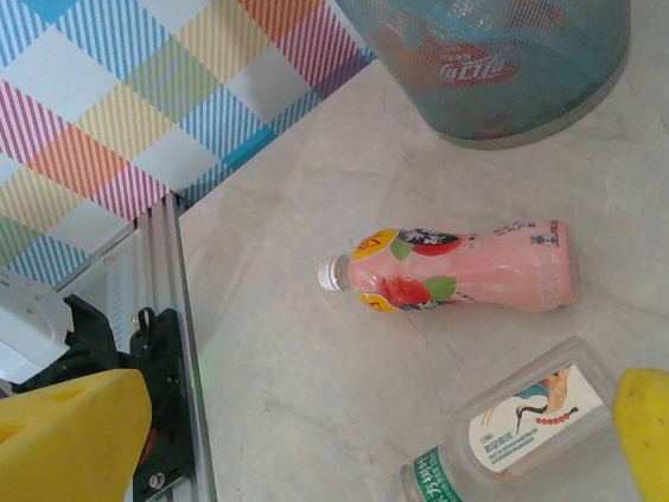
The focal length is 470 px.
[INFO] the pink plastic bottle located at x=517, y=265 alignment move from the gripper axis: right: 0.094 m / down: 0.094 m
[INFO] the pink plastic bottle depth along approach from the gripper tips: 0.201 m
